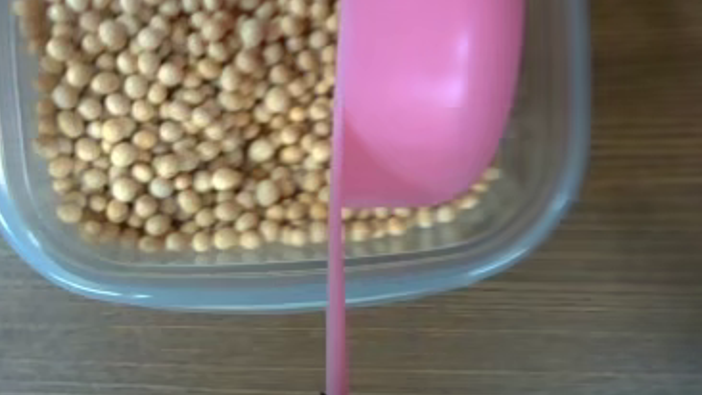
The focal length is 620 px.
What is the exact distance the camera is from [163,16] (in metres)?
0.172

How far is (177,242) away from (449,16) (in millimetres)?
108

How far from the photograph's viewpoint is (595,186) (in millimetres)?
232

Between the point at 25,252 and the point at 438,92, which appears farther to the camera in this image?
the point at 25,252

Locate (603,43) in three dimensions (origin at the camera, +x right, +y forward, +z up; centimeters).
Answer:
(9.2, 22.8, 5.6)

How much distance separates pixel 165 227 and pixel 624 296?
0.552 feet

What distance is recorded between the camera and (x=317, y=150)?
0.187 m

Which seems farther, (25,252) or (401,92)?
(25,252)

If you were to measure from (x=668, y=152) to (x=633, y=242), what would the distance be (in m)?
0.035

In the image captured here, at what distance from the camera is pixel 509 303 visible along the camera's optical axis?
0.771 ft

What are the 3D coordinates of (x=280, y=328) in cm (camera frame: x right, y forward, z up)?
(-2.7, 23.7, -5.0)

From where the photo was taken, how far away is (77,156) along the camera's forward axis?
167mm

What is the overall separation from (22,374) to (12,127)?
0.407 ft

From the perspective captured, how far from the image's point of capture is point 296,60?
188 millimetres

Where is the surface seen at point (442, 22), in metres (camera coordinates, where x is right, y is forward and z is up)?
(0.016, 0.107, 0.030)

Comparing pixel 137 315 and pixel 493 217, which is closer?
pixel 493 217

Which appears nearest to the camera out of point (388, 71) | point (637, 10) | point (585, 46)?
point (388, 71)

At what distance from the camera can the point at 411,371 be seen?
23.7 centimetres

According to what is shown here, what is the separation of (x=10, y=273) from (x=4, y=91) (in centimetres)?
10.3

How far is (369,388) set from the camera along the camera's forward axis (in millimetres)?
238

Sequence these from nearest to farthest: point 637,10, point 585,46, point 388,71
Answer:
1. point 388,71
2. point 585,46
3. point 637,10

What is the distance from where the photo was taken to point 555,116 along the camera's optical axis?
16.5 cm

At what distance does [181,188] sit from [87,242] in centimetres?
2.9
